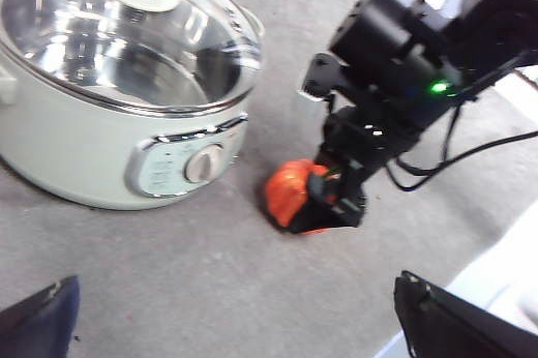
the lid up/down offset (gripper frame) (cm; count down as positive): -4.1
gripper translation to the pot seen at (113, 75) (cm; use signs: + is right and down and forward): -13.7, -1.4, 41.0
forward gap from the gripper tips along the tool axis to the lid (cm): 39.5
hand lateral shift for the lid (cm; positive means right): -14.2
